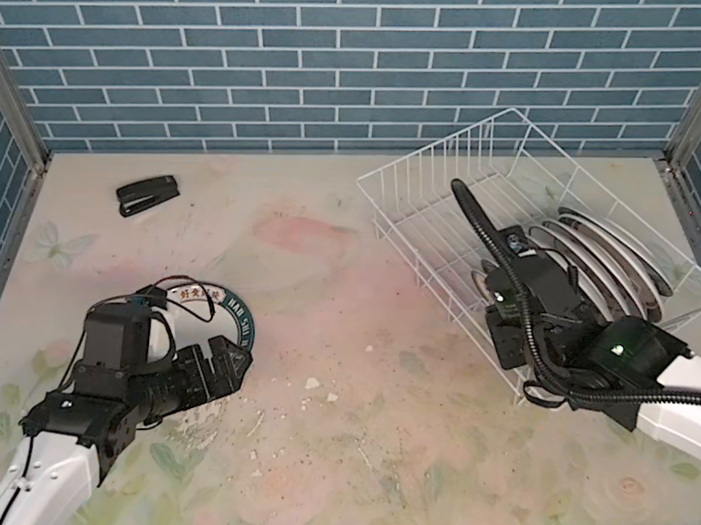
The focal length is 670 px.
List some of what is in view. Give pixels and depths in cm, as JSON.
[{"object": "black stapler", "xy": [132, 197], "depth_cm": 113.0}]
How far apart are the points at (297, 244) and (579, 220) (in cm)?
44.5
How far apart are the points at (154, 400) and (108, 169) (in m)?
0.632
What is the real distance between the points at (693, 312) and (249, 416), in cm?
62.1
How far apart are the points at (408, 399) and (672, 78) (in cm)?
71.1
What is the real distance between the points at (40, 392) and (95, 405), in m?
0.390
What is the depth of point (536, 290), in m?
0.582
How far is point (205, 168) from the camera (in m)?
1.224
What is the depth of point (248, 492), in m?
0.855
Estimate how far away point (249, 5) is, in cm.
103.7
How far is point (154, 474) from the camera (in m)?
0.869
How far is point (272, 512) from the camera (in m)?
0.837
